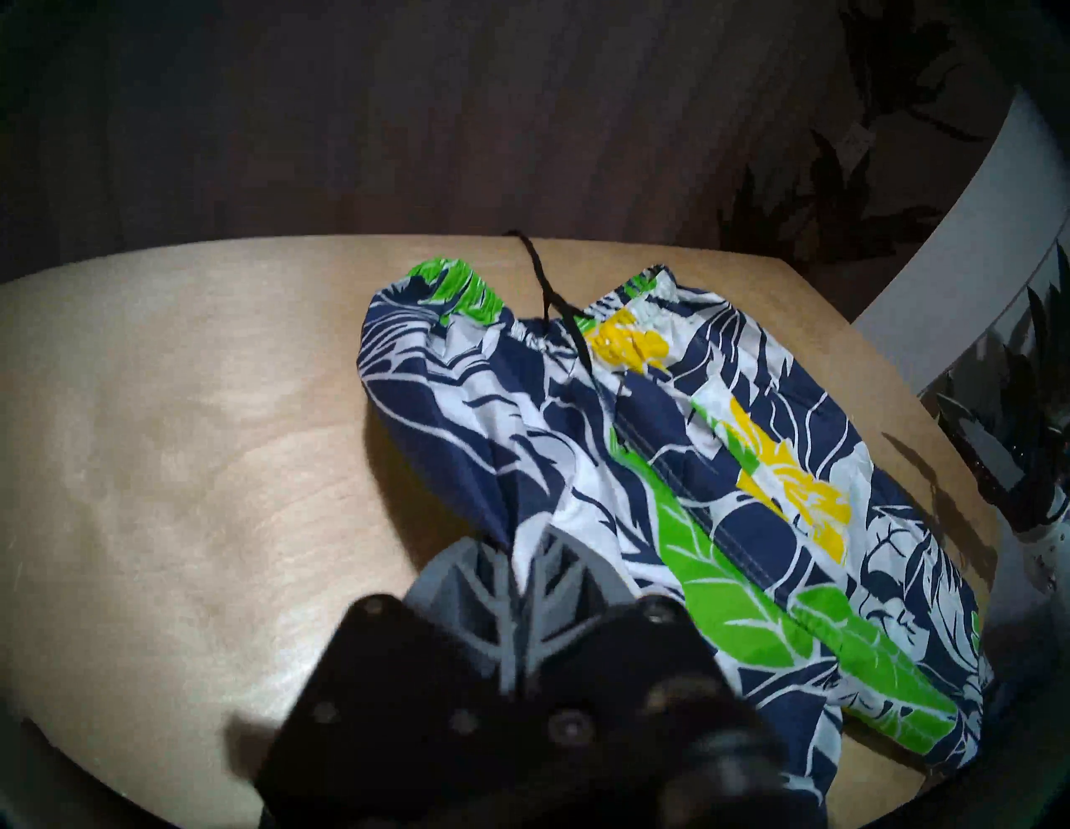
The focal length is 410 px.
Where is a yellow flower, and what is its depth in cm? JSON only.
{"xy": [622, 344], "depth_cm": 32.3}
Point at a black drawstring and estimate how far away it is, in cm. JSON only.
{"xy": [551, 298], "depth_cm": 36.4}
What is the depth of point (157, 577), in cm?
14.5
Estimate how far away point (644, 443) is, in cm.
26.9
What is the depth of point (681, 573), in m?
0.22
